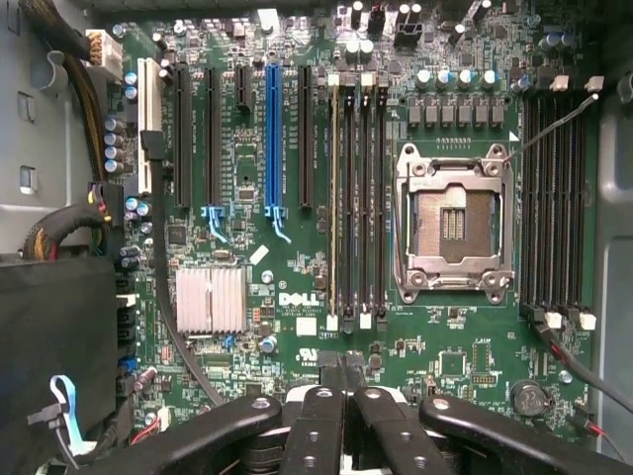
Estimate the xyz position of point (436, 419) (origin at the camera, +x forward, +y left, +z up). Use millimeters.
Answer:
(96, -30, -44)

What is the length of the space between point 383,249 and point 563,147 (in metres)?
0.13

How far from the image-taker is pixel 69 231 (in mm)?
201

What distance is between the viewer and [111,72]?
248 mm

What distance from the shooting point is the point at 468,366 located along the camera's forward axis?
25.6 centimetres

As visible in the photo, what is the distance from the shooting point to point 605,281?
24.2 centimetres

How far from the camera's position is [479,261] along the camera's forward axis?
9.72 inches

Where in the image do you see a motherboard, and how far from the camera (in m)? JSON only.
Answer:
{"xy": [297, 256], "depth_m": 0.259}

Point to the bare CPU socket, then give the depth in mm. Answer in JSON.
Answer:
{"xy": [453, 223], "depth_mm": 250}

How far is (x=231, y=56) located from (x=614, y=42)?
0.784ft

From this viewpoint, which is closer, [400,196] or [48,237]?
[48,237]

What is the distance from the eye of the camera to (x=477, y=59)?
0.816ft

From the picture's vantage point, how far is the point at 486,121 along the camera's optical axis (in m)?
0.24

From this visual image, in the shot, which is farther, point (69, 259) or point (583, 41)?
point (583, 41)

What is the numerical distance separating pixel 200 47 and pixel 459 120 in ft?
0.58

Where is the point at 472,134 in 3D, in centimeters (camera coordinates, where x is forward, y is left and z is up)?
(25.0, -10.1, 7.0)

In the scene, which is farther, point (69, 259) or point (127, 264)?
point (127, 264)

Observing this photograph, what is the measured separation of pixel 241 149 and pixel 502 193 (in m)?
0.17

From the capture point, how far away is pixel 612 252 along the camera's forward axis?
237mm
